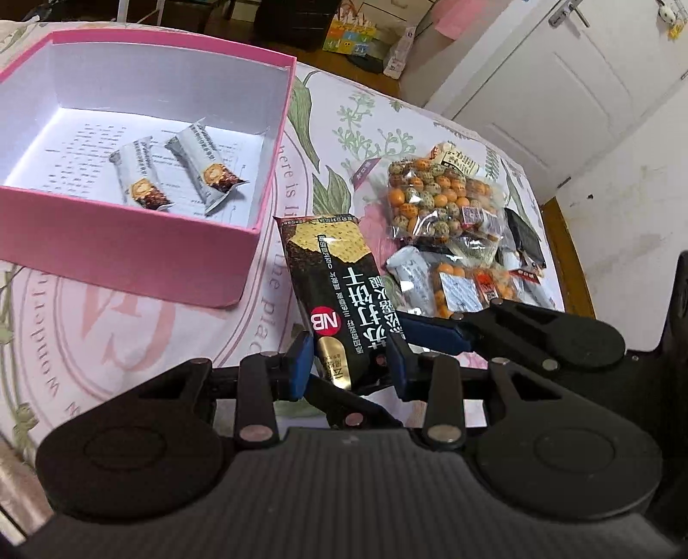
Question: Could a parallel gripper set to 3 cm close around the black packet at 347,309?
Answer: No

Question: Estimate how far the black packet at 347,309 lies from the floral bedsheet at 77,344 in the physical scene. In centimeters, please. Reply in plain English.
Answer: From the floral bedsheet at 77,344 to the black packet at 347,309 it is 19.7 cm.

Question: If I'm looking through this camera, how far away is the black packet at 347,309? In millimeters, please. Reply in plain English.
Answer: The black packet at 347,309 appears at a camera distance of 172 mm.

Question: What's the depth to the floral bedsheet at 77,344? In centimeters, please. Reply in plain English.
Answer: The estimated depth of the floral bedsheet at 77,344 from the camera is 16.4 cm.

